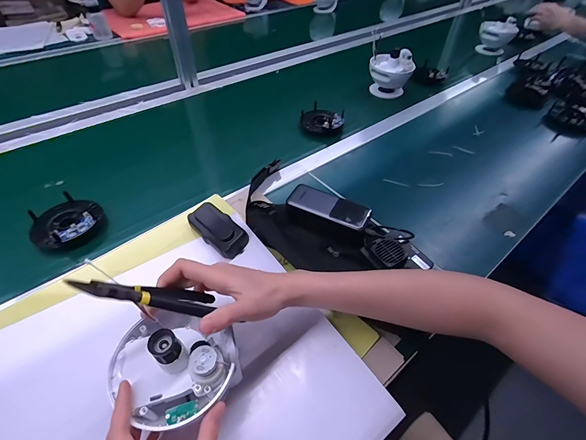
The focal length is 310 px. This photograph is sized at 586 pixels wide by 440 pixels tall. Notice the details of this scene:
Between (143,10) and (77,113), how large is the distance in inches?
29.71

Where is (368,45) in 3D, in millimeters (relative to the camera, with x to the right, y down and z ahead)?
(202, -467, 840)

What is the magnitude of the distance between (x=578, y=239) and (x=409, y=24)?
153.7 centimetres

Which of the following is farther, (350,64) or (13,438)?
(350,64)

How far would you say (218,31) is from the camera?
144.1cm

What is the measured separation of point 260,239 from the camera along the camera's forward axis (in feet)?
1.531

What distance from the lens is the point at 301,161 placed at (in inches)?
24.84

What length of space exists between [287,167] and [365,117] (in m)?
0.457

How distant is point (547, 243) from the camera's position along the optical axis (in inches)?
33.45

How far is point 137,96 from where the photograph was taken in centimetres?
80.9

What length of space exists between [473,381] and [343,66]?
2.723 ft

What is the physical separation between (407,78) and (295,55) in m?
0.341

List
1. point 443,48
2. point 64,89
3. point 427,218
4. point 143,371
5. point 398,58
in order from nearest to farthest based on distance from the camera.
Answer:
1. point 143,371
2. point 427,218
3. point 398,58
4. point 64,89
5. point 443,48

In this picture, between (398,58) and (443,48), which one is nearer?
(398,58)

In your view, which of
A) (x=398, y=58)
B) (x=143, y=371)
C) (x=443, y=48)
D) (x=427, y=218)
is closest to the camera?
(x=143, y=371)

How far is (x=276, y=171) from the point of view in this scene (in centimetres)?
62.2

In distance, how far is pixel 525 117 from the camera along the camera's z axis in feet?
2.604

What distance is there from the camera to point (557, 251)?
847 mm

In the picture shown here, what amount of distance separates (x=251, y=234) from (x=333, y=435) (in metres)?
0.276

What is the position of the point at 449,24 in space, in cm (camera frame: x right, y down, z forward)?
(80.7, -100.7, 162.2)

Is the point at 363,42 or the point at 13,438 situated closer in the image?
the point at 13,438

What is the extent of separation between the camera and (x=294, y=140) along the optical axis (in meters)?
1.044

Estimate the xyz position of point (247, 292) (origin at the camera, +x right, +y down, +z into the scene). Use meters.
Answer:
(-0.047, 0.073, 0.308)
